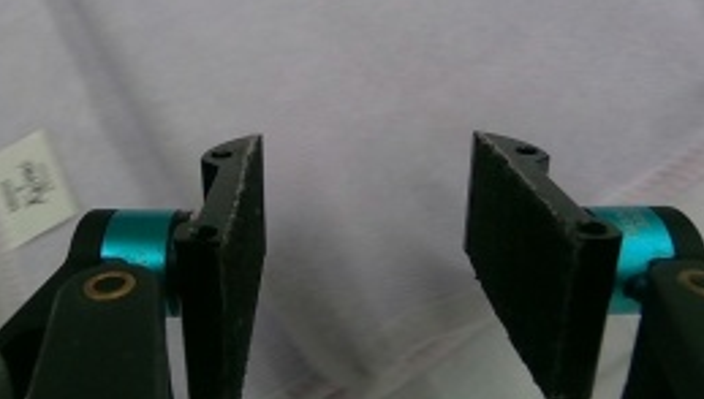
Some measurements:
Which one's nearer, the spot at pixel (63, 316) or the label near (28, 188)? the spot at pixel (63, 316)
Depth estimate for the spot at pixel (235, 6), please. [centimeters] 17.2 centimetres
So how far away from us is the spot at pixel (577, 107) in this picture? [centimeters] 15.0 centimetres
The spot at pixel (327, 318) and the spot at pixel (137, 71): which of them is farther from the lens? the spot at pixel (137, 71)
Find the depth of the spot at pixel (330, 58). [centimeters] 16.2 centimetres
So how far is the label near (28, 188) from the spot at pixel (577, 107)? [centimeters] 14.3 centimetres
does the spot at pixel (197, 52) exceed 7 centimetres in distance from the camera yep
